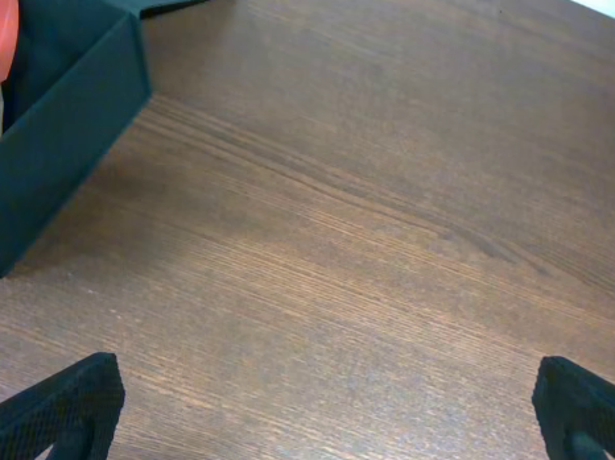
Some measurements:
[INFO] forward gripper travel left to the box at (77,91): 0.204 metres
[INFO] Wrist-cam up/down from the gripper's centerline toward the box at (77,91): Up
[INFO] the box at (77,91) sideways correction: Left by 0.159 metres
